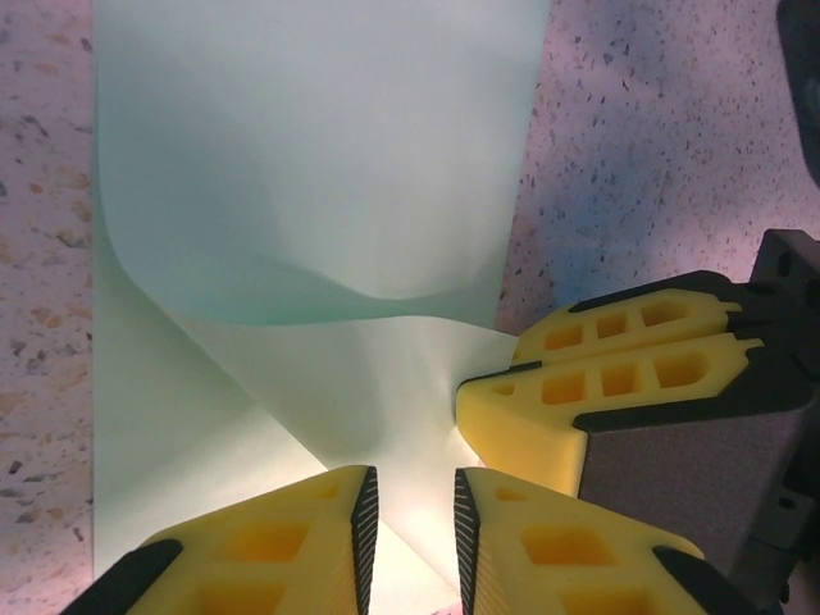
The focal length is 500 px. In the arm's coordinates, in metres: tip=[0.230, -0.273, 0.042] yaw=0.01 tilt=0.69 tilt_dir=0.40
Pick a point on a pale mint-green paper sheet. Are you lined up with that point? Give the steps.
Pale mint-green paper sheet: pixel (309, 160)
Where the gripper would land, going straight down: (341, 431)
Offset right in the image ≈ -0.004 m
Offset up in the image ≈ 0.061 m
Image right, in the arm's axes = (cos(yaw), sin(yaw)) = (cos(0.01), sin(0.01)) = (1.000, 0.010)
Image up, in the arm's axes = (-sin(yaw), cos(yaw)) = (-0.010, 1.000)
Move = offset right × image right + offset up × image up = -0.004 × (1.000, 0.010) + 0.061 × (-0.010, 1.000) = (-0.005, 0.061) m
Goal = tip + move = (0.230, -0.273) + (-0.005, 0.061) = (0.225, -0.212) m
Length of the move = √((-0.005)² + 0.061²) = 0.061 m
Lined up (within 0.02 m)? 0.061 ≥ 0.02, so no
